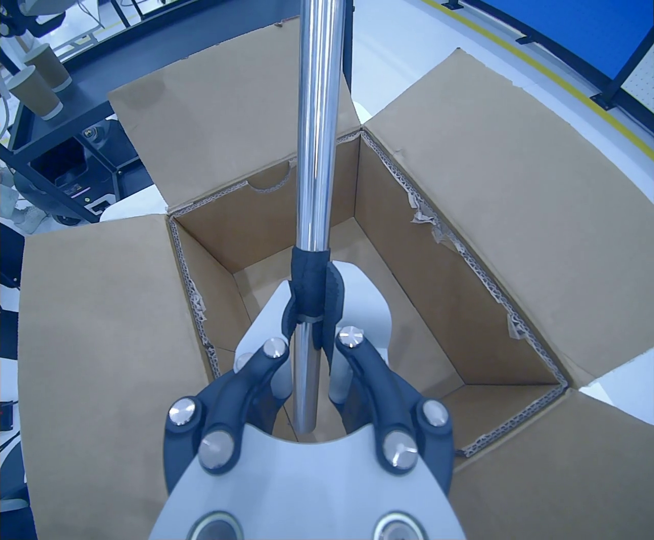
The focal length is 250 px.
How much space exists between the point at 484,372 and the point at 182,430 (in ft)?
0.954

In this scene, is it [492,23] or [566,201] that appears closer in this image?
[566,201]

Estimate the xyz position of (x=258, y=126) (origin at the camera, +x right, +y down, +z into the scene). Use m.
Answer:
(-0.065, -0.148, 0.250)

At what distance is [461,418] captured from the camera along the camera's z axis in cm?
21.6

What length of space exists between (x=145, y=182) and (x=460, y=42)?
7.101 ft

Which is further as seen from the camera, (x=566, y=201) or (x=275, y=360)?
(x=566, y=201)

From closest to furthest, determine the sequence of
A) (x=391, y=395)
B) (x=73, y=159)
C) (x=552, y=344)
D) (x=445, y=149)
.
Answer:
1. (x=391, y=395)
2. (x=552, y=344)
3. (x=445, y=149)
4. (x=73, y=159)

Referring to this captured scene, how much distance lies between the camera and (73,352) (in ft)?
0.551

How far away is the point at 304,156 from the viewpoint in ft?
0.312

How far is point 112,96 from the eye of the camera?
0.216 metres

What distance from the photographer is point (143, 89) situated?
0.724ft

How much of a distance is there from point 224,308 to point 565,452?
0.989 feet

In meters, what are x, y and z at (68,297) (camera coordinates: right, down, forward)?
(-0.200, 0.021, 0.185)

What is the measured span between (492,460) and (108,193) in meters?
1.544

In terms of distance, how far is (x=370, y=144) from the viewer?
0.265 m

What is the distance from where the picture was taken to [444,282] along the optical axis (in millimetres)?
252

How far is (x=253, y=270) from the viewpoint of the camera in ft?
1.266

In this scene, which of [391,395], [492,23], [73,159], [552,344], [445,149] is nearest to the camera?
[391,395]

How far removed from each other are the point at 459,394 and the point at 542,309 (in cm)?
15.3

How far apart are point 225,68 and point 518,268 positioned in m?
0.321

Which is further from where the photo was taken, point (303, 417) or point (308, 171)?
point (303, 417)

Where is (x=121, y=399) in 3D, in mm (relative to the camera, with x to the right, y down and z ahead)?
(-136, 87, 163)

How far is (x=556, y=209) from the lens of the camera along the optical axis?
0.593 feet
